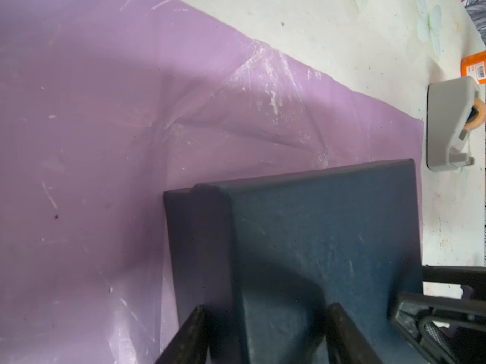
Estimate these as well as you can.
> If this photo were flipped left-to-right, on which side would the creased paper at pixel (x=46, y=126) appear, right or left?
Right.
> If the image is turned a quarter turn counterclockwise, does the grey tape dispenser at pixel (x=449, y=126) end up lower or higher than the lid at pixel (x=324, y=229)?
Higher.
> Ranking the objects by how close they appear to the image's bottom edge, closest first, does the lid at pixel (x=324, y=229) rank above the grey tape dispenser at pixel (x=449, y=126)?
Yes.
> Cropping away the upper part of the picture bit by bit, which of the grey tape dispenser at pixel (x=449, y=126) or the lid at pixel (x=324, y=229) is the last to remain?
The lid.
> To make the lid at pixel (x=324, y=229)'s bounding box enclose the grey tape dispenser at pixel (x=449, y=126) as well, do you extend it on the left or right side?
Right.
